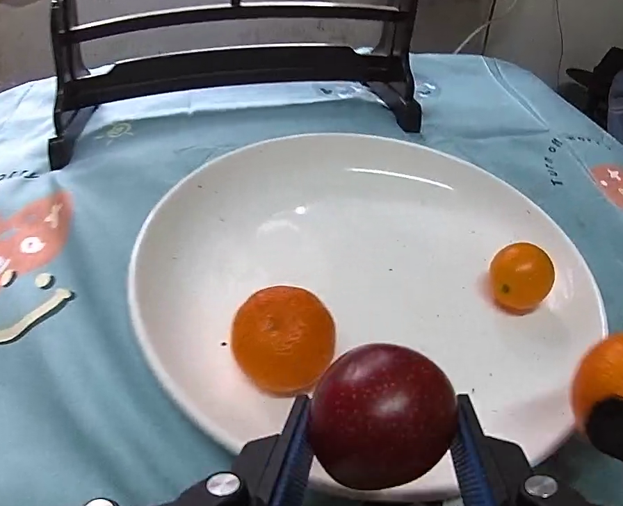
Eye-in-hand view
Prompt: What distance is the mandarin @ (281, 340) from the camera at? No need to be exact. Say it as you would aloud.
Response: Seventeen centimetres

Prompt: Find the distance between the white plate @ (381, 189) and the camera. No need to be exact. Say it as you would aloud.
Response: Thirty centimetres

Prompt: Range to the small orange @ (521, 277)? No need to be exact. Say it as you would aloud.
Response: Twenty-one centimetres

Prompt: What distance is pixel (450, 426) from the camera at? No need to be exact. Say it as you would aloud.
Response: Ten centimetres

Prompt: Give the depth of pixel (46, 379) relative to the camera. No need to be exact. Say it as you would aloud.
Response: Eighteen centimetres

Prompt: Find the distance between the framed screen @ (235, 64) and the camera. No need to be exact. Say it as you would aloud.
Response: Forty centimetres

